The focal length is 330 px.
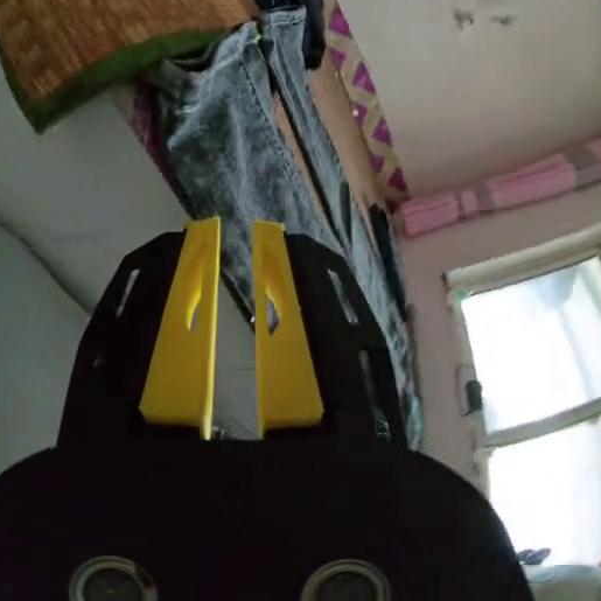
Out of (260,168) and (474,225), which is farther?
(474,225)

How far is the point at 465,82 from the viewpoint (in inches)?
70.91

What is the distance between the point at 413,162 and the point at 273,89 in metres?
2.119

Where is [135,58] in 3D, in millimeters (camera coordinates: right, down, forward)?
(-147, -216, 219)

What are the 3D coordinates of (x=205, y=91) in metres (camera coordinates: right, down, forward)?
(-0.096, -0.217, 0.288)

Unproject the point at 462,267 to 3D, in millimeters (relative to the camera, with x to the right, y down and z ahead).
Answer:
(1097, -172, 2114)

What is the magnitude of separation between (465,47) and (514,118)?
2.184 feet

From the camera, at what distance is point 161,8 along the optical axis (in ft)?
0.780

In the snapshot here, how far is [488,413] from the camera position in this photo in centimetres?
168.6

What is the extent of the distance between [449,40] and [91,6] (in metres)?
2.311

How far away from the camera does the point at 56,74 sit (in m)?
0.193

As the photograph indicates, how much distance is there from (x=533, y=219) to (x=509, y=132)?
0.672 meters

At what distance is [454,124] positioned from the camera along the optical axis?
2.060 m

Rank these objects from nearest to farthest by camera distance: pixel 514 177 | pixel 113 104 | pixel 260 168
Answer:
1. pixel 113 104
2. pixel 260 168
3. pixel 514 177

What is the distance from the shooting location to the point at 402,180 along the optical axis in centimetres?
247.2

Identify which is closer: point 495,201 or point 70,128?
point 70,128

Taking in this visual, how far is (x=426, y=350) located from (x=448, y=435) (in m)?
0.506

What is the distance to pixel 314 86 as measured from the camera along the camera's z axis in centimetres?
95.6

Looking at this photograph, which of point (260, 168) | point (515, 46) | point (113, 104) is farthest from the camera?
point (515, 46)

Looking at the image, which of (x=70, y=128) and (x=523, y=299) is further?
(x=523, y=299)

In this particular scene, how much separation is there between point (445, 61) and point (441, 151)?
684 mm

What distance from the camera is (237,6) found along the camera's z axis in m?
0.446

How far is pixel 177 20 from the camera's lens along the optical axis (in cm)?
26.4
